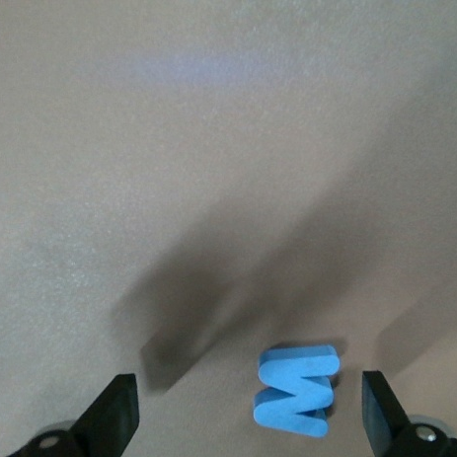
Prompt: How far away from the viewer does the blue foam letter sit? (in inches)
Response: 5.8 in

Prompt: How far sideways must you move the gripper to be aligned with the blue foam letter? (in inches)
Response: Right by 0.7 in

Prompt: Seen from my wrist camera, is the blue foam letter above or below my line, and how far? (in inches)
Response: Up by 0.4 in

